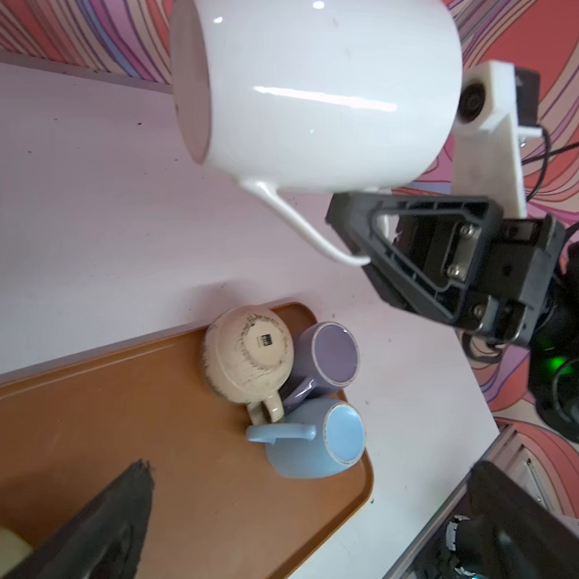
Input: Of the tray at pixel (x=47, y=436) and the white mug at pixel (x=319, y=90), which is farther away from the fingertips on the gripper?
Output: tray
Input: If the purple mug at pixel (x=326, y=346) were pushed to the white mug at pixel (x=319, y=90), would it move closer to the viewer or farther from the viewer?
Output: closer
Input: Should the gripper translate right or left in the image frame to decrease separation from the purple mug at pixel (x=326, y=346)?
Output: right
